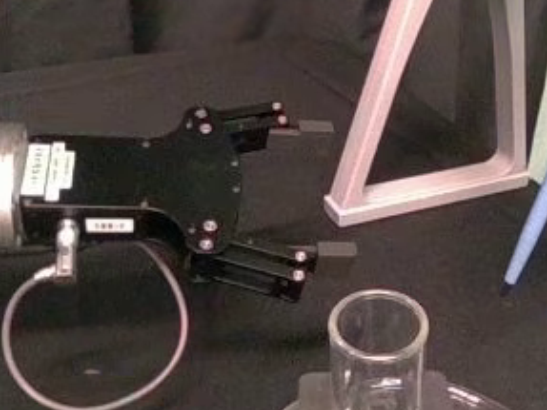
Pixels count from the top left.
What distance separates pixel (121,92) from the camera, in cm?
Maybe 69.5 centimeters.
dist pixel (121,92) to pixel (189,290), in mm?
Approximately 300 millimeters.
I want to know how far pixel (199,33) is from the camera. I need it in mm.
Pixel (199,33) sits about 791 millimeters away.
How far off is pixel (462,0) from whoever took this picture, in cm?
It's about 85.7 centimeters away.
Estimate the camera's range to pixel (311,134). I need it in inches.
Depth: 15.3 inches.
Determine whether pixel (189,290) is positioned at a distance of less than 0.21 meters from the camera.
No.
